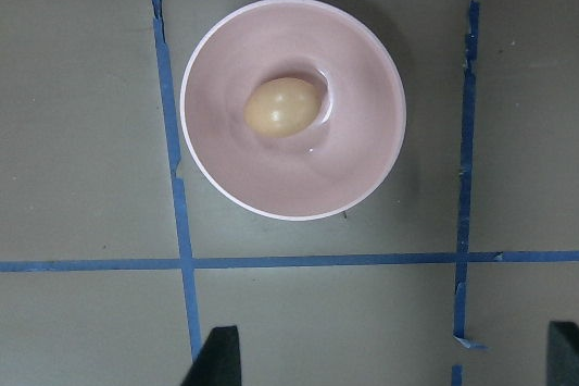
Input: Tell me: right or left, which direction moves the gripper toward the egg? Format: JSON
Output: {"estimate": "left"}
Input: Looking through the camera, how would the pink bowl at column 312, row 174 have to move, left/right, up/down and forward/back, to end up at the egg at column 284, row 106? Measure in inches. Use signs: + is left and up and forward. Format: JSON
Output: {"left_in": 0.7, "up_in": 1.9, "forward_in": -1.1}
